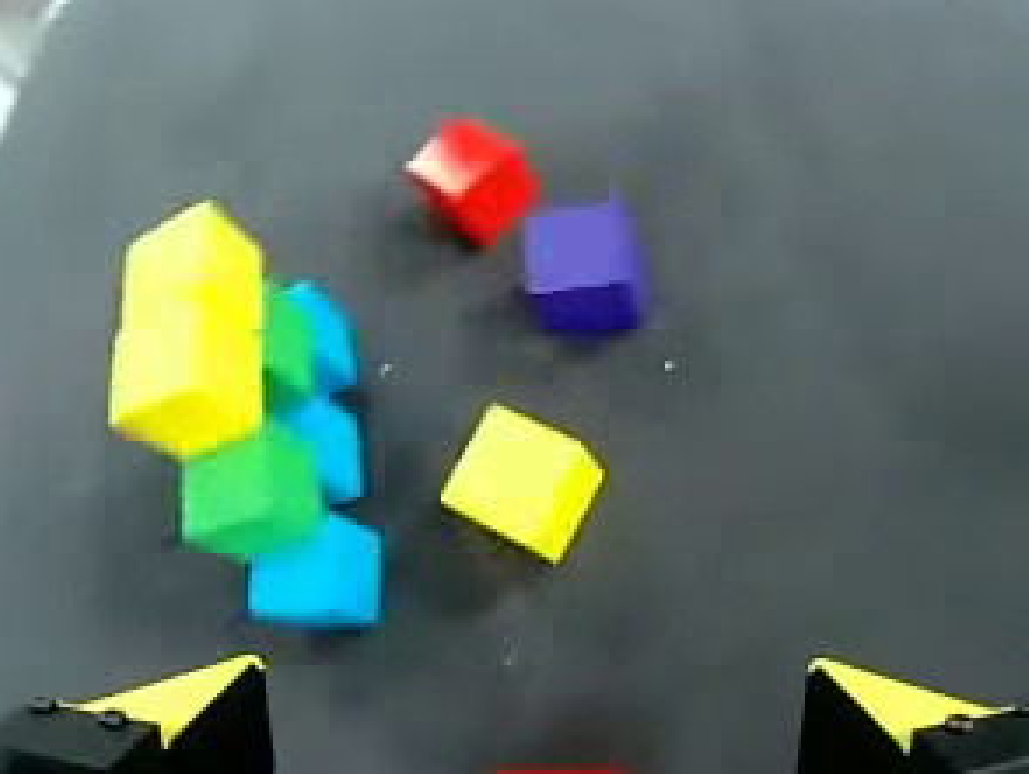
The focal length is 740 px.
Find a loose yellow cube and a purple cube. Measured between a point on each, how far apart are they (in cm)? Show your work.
Loose yellow cube: pixel (523, 478), depth ≈ 19.9 cm
Purple cube: pixel (586, 264), depth ≈ 21.8 cm
Gap across the image ≈ 6.4 cm
Depth gap = 21.8 − 19.9 = 1.9 cm
Total distance = √(gap across the image² + depth gap²) = √(6.4² + 1.9²) = 6.7 cm
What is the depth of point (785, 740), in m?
0.178
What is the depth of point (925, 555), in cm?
18.4
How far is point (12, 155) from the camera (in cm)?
46.8
